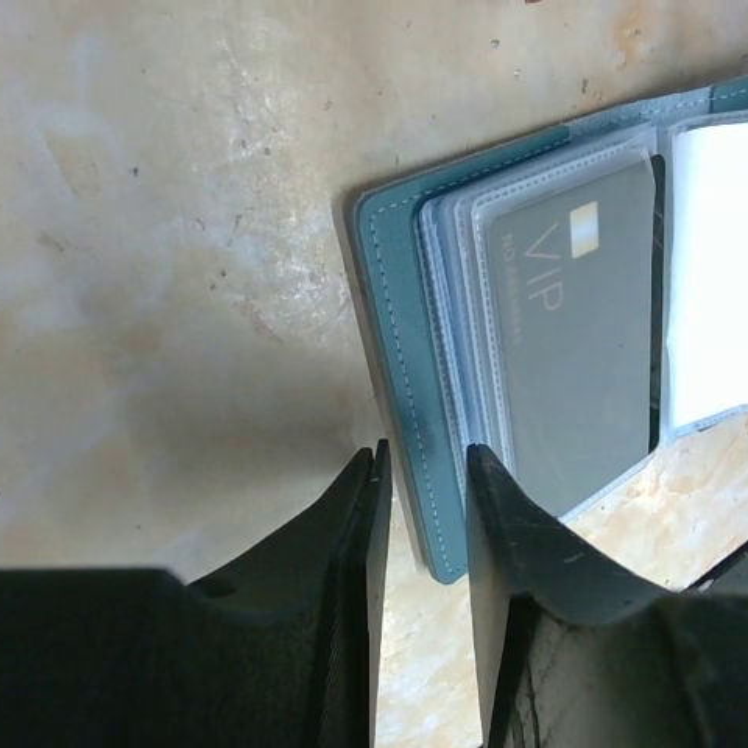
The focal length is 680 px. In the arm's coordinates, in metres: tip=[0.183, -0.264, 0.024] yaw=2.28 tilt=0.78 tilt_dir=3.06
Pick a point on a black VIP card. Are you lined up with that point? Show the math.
Black VIP card: at (572, 245)
Spot straight below the gripper: (410, 451)
Offset right in the image ≈ 0.036 m
Offset up in the image ≈ 0.045 m
Image right, in the arm's axes = (cos(yaw), sin(yaw)) = (cos(2.28), sin(2.28)) = (-0.651, 0.759)
Image up, in the arm's axes = (-sin(yaw), cos(yaw)) = (-0.759, -0.651)
Move = offset right × image right + offset up × image up = 0.036 × (-0.651, 0.759) + 0.045 × (-0.759, -0.651) = (-0.058, -0.002) m
Target = tip + move = (0.183, -0.264) + (-0.058, -0.002) = (0.125, -0.266) m
Distance to move = √((-0.058)² + (-0.002)²) = 0.058 m
Lined up (within 0.02 m)? 0.058 ≥ 0.02, so no
